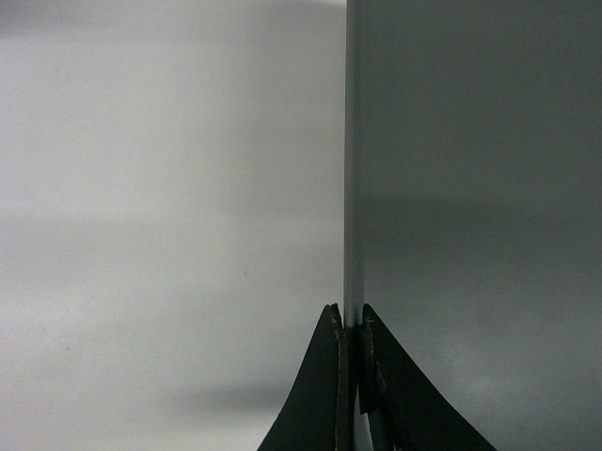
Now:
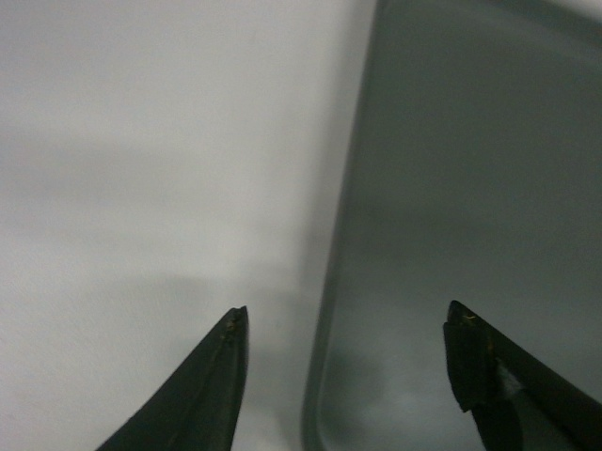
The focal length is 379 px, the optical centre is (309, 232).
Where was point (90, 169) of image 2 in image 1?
out of view
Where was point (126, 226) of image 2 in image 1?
[211, 15]
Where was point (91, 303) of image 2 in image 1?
[199, 61]
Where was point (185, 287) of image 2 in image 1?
[255, 49]
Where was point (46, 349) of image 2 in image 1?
[179, 87]
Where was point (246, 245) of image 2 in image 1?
[289, 22]
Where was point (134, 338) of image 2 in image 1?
[229, 80]
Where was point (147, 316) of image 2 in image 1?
[234, 67]
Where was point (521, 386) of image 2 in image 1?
on the gripper
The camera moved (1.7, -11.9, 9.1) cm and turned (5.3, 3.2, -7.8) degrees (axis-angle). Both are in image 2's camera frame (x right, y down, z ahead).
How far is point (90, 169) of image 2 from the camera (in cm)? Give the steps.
Same point in image 1: out of view, so can't triangulate
Depth ≈ 15.1 cm
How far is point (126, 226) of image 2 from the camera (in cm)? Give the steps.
Same point in image 1: (211, 15)
Lens distortion: small
Without the rotation = (211, 15) rotated by (-5.3, -3.2, 7.8) degrees = (221, 45)
Parallax in y = 45 - 226 = -181 px
Pixels from centre = 45 - 232 = -187 px
Depth = (focal length · move down - pixels from centre · move ahead) / parallax = (379 · (-11.9) - (-187) · 9.1) / (-181) = (-4510.1 - (-1701.7)) / (-181) = -2808.4 / (-181) = 15.5 cm
